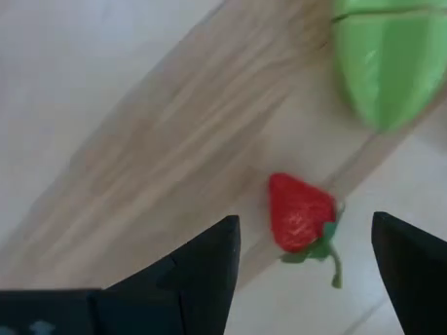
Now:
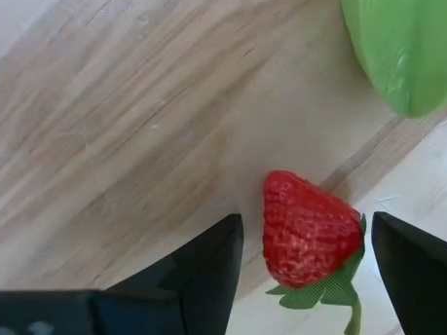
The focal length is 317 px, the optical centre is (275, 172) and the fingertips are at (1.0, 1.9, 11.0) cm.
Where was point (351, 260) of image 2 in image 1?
[327, 228]
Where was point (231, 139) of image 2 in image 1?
[263, 148]
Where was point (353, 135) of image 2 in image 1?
[344, 148]
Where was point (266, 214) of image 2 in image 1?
[272, 201]
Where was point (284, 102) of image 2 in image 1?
[297, 125]
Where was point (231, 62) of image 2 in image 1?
[264, 97]
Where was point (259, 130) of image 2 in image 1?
[281, 143]
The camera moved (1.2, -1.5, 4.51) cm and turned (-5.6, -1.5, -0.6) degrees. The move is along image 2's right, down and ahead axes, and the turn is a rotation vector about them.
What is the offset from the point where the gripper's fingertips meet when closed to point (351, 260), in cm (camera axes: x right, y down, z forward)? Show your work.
In image 1: (327, 228)
Lens distortion: small
Without the rotation = (327, 228) rotated by (5.6, 1.5, 0.6) degrees = (334, 197)
Disparity in y = 197 − 260 = -63 px
Pixels from centre = 197 − 172 = 25 px
Depth = (focal length × move down − pixels from centre × move ahead) ÷ disparity = (317 × (-1.5) − 25 × 4.51) ÷ (-63) = (-475.5 − 112.75) ÷ (-63) = -588.25 ÷ (-63) = 9.3 cm
Right of the camera = (x − centre x) × depth ÷ focal length = (351 − 275) × 9.3 ÷ 317 = 2.2 cm
Down from the camera = (y − centre y) × depth ÷ focal length = (260 − 172) × 9.3 ÷ 317 = 2.6 cm
From the fingertips = (right, down, depth) − fingertips = (2.2, 2.6, 9.3) − (1.0, 1.9, 11.0) = (1.2, 0.7, -1.7) cm
Between the fingers? yes
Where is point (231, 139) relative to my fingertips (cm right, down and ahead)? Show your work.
In image 1: (263, 148)
Lens distortion: small
Without the rotation = (263, 148) rotated by (5.6, 1.5, 0.6) degrees = (272, 116)
Disparity in x = 272 − 231 = 41 px
Pixels from centre = 272 − 275 = -3 px
Depth = (focal length × move right − pixels from centre × move ahead) ÷ disparity = (317 × 1.2 − (-3) × 4.51) ÷ 41 = (380.4 − (-13.53)) ÷ 41 = 393.93 ÷ 41 = 9.6 cm
Right of the camera = (x − centre x) × depth ÷ focal length = (231 − 275) × 9.6 ÷ 317 = -1.3 cm
Down from the camera = (y − centre y) × depth ÷ focal length = (139 − 172) × 9.6 ÷ 317 = -1.0 cm
From the fingertips = (right, down, depth) − fingertips = (-1.3, -1.0, 9.6) − (1.0, 1.9, 11.0) = (-2.3, -2.9, -1.4) cm
Between the fingers? no
